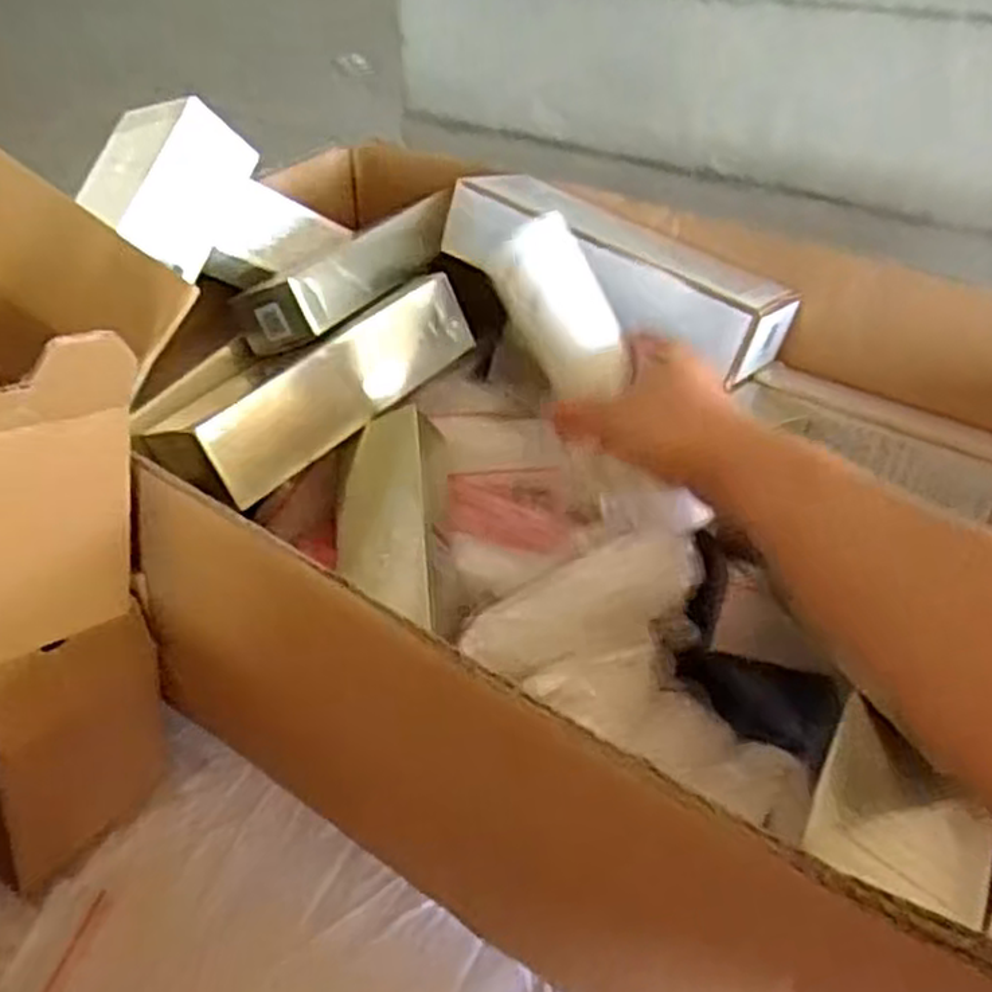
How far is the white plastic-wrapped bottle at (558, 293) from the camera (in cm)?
48.7
